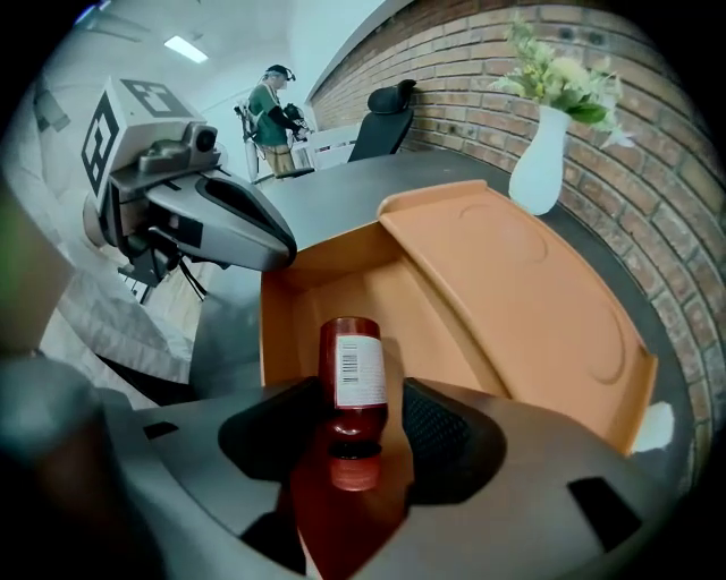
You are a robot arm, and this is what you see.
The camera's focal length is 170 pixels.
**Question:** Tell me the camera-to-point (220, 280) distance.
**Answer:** ~9.5 inches

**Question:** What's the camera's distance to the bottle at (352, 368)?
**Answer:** ~3.6 inches

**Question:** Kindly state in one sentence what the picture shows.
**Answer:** The picture shows a gripper's view of a red bottle at an open box on a dark table, with another gripper, a vase of flowers and a person also in view.

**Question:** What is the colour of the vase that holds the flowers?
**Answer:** The vase is white.

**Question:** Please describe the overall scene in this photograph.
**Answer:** An open orange-brown box with its lid tilted to one side rests on a dark table, and a dark red bottle with a white label is positioned between the jaws of a gripper. A second gripper bearing black-and-white markers is visible on the left, and a vase of flowers stands near a brick wall on the right. In the background, a person in a green top stands near a black office chair.

